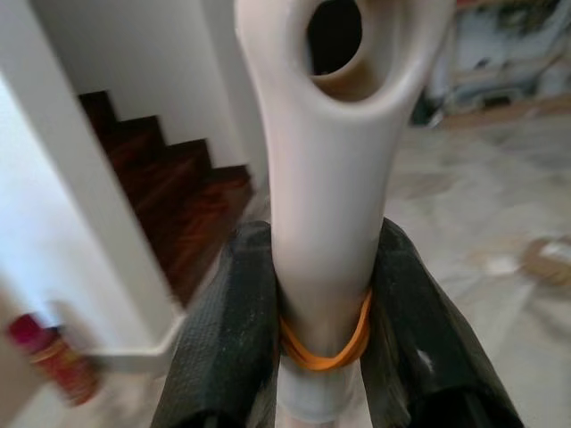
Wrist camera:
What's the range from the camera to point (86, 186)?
The depth is 864 mm.

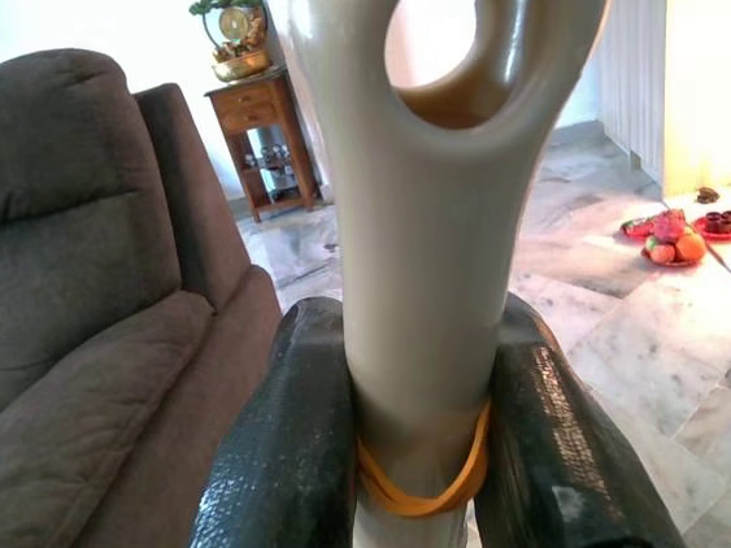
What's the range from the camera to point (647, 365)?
The depth is 1218 mm.

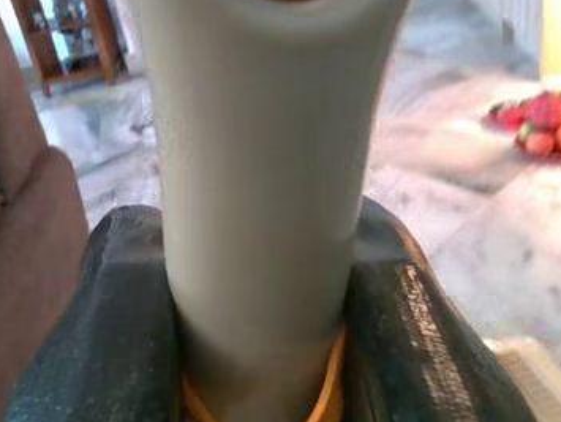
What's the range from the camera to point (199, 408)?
The depth is 74 mm.

